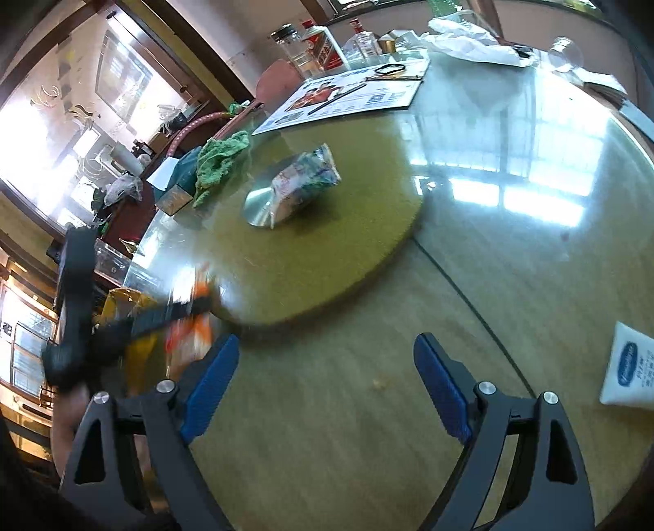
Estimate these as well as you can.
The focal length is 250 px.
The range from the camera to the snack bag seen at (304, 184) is 23 cm.
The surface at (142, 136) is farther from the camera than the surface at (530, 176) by 91 cm.
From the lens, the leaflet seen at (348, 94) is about 35 cm away.
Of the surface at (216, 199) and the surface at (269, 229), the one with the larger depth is the surface at (216, 199).
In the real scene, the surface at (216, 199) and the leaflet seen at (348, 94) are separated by 28 cm, point to point.
